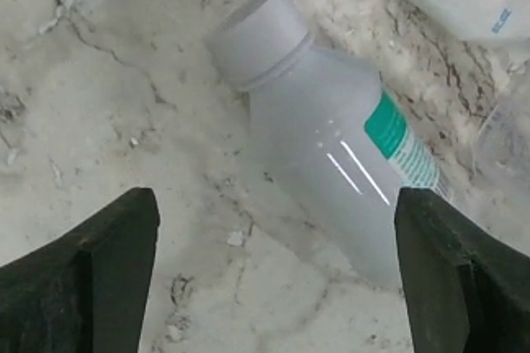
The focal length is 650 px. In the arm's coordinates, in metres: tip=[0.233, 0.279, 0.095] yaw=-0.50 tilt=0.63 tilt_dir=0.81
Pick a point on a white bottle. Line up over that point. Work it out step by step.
White bottle: pixel (332, 139)
Spot straight below the gripper: (248, 129)
Gap right in the image ≈ 0.023 m
Gap up in the image ≈ 0.001 m
Image right, in the arm's axes = (cos(yaw), sin(yaw)) = (cos(-0.50), sin(-0.50)) = (0.878, -0.479)
Image up, in the arm's axes = (-sin(yaw), cos(yaw)) = (0.479, 0.878)
Move = gap right * image right + gap up * image up = 0.023 * (0.878, -0.479) + 0.001 * (0.479, 0.878) = (0.021, -0.010) m
New position = tip + move = (0.233, 0.279) + (0.021, -0.010) = (0.254, 0.269) m
Distance to move = sqrt(0.021^2 + (-0.010)^2) = 0.023 m
Lined up already (within 0.02 m)? 0.023 >= 0.02, so no
